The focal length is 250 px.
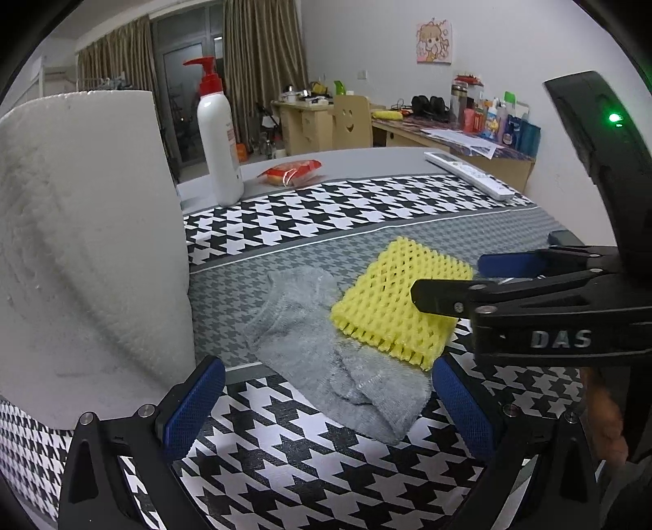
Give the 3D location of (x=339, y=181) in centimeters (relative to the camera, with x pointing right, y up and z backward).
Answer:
(1.6, 14.0, -32.5)

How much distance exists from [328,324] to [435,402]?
0.08 metres

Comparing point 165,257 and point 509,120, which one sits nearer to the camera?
point 165,257

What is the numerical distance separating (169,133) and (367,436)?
160.88 inches

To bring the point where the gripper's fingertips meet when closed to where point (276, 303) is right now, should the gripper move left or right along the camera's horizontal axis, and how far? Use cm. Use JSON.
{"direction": "left", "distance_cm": 3.2}

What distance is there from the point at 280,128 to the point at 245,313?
3.02 meters

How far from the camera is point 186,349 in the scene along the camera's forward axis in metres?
0.13

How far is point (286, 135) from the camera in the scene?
230.7cm

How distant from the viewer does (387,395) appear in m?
0.10

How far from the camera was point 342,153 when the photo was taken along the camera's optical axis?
0.42 meters

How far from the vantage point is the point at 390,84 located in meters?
1.34

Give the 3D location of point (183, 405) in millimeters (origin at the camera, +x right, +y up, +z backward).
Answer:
(-50, -42, -70)

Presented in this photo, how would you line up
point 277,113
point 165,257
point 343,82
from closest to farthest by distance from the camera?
point 165,257, point 343,82, point 277,113

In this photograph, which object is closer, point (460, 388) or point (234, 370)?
point (460, 388)

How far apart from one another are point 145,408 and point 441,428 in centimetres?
13.7

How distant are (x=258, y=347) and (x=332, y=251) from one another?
10.7 centimetres

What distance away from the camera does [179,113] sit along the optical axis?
2.52 m

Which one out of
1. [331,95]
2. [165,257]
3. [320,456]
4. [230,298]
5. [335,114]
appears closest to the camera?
[320,456]

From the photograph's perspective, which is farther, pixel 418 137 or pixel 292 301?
pixel 418 137

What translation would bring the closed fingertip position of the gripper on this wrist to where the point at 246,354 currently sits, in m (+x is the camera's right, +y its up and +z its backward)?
(-0.050, -0.009, -0.014)

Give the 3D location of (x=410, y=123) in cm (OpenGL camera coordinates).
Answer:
(31.7, 61.5, -78.7)

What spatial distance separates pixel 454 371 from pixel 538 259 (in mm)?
113

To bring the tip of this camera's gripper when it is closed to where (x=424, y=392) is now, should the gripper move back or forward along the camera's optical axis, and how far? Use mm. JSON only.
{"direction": "back", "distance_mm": 22}

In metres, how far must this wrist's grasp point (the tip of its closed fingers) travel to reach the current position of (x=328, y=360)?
0.009

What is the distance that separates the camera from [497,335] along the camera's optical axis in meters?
0.07

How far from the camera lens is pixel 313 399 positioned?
0.12m

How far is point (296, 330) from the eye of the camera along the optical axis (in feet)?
0.50
